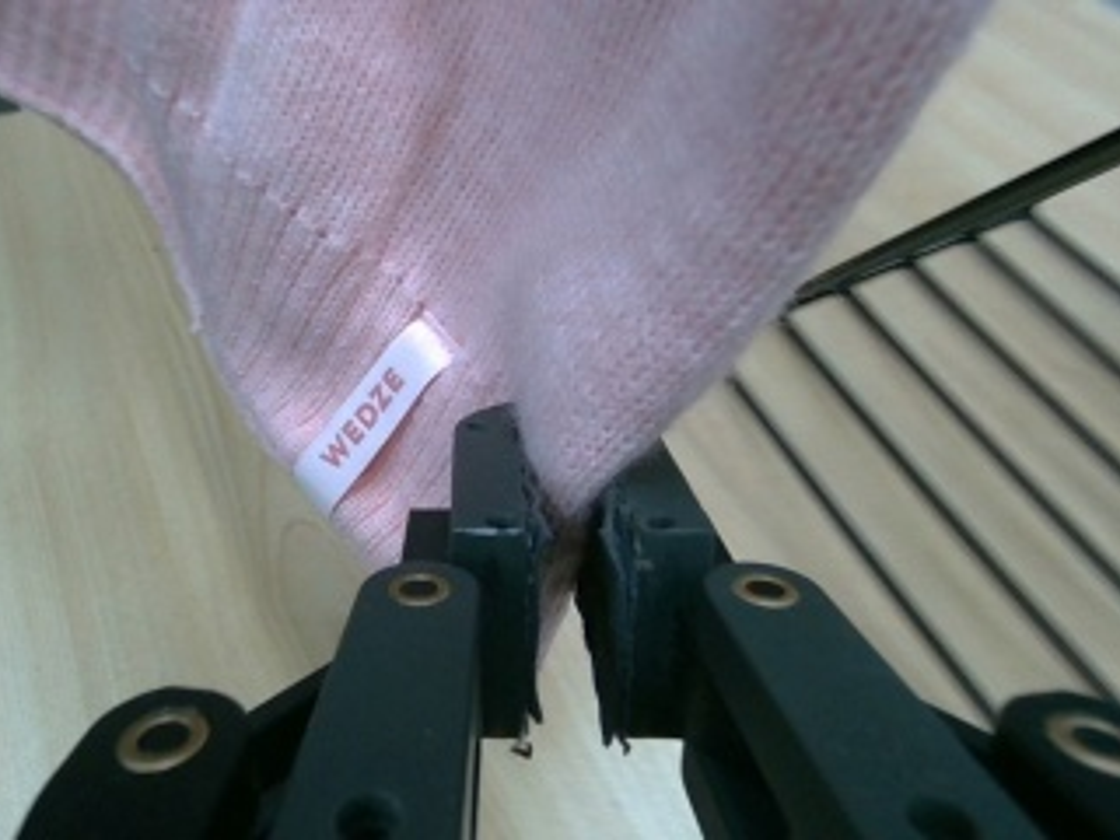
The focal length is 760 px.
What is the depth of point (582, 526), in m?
0.093
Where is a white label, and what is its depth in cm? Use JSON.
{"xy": [355, 435], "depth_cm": 14.4}
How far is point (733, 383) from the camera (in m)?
0.272
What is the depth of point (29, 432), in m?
0.270
